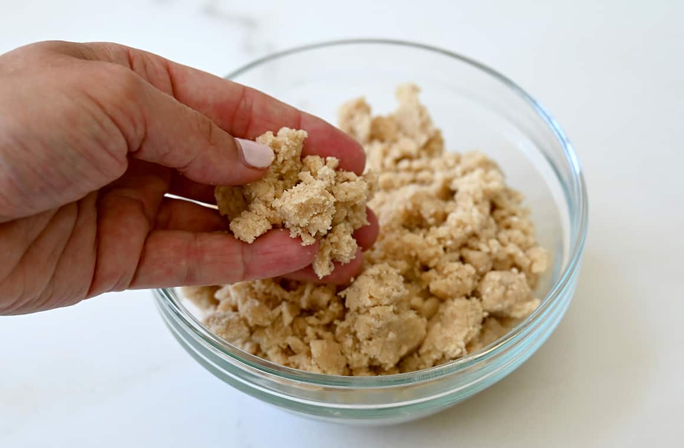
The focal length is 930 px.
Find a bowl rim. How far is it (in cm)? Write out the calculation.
Pixel: (447, 366)
Edges: (242, 366), (571, 144)
Apparent size = √((571 − 242)² + (366 − 144)²) = 397 px
Actual size ≈ 16.8 cm
Distance = focal length × actual size ÷ apparent size = 930 × 16.8 ÷ 397 = 39.4 cm
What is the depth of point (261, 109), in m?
0.417
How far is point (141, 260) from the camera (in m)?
0.387
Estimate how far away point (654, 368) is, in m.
0.449
